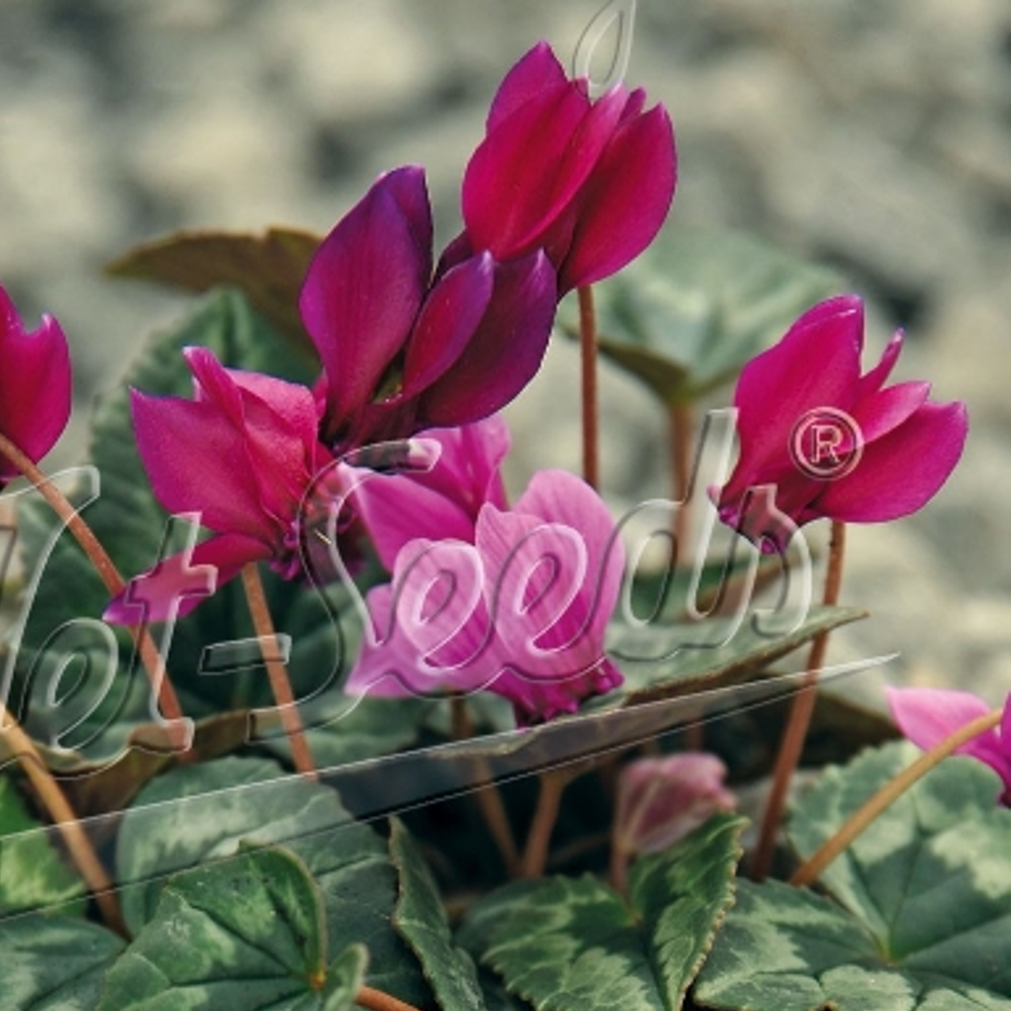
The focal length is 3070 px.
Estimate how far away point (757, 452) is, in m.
0.336
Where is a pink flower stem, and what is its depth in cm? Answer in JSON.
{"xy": [799, 718], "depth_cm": 37.1}
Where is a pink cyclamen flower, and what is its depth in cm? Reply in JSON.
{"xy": [418, 321], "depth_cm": 32.9}
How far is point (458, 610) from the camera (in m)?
0.338
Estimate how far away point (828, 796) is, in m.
0.384
